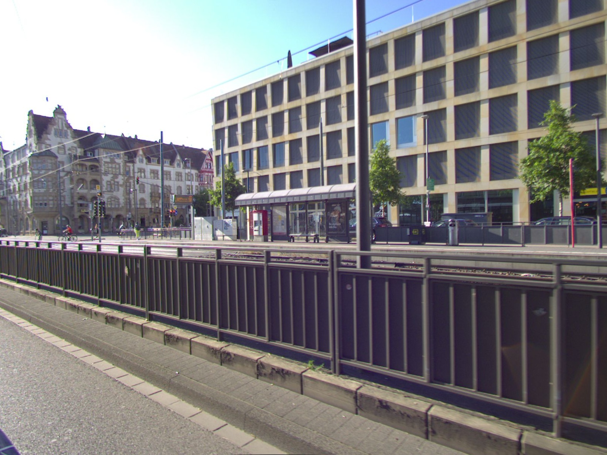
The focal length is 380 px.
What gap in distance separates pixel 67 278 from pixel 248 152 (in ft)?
149

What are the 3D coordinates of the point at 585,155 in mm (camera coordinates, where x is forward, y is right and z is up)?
(23172, 16255, 4077)

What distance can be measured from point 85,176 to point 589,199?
80.5 m

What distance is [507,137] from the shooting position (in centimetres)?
3182

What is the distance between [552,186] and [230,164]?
98.0ft

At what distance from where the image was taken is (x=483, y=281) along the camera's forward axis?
31.7 ft

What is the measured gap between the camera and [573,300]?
4.99m

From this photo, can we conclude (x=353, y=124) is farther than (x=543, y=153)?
No

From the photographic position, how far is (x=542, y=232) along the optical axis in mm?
15151

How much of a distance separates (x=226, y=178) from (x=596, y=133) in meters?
33.1

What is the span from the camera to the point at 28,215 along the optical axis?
7419cm

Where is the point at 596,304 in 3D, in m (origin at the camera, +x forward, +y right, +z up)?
(4.75, 3.45, -0.89)

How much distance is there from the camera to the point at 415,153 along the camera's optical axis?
3637cm

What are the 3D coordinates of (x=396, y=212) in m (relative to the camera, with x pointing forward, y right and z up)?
(37.71, 9.02, 1.38)

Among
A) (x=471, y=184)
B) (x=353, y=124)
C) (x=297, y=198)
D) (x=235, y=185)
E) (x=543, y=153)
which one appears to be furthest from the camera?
(x=235, y=185)

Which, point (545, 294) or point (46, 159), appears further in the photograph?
point (46, 159)

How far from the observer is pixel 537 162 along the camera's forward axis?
2437 cm

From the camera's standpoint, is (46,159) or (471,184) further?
(46,159)

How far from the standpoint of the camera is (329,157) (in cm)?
4246

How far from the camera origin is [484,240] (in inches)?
643

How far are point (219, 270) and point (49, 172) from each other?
78530mm

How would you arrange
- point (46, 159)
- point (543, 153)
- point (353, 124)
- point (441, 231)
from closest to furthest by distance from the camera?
point (353, 124)
point (441, 231)
point (543, 153)
point (46, 159)

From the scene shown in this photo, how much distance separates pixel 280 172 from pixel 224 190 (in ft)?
26.6
